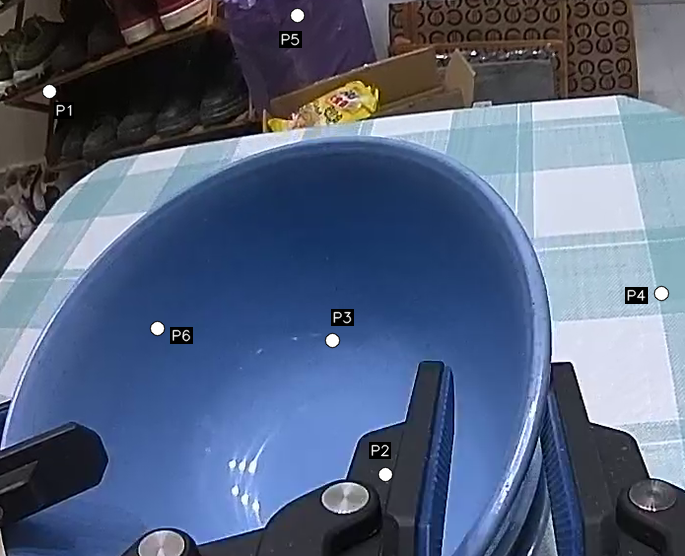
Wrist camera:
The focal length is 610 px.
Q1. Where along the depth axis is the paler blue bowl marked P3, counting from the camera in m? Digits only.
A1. 0.222

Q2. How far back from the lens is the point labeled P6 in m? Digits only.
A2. 0.222

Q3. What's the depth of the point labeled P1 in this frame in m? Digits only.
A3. 1.609

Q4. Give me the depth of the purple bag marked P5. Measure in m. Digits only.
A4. 1.057

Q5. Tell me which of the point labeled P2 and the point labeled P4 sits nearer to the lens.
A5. point labeled P2

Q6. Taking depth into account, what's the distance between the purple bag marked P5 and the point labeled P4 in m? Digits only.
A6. 0.909

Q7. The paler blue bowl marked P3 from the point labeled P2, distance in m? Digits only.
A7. 0.133

